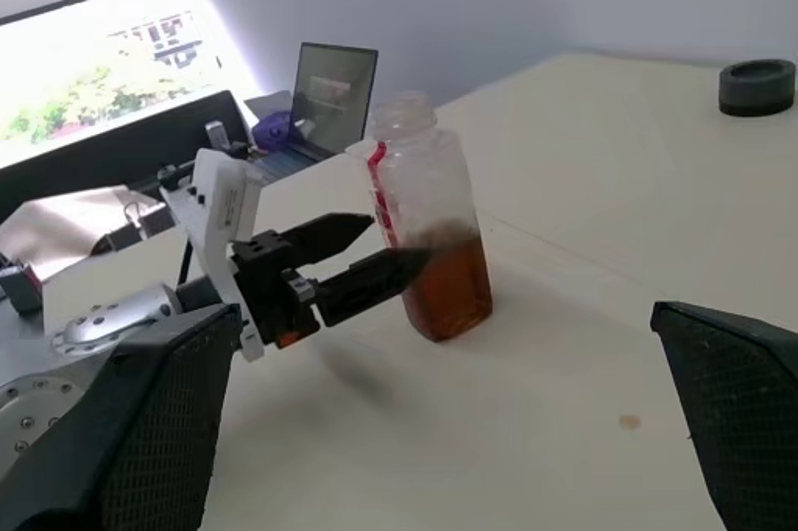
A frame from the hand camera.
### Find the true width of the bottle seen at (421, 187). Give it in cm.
Close to 5.9 cm.

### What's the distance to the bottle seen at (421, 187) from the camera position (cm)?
It's about 36.8 cm away.

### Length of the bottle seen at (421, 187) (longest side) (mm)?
It's about 159 mm long.

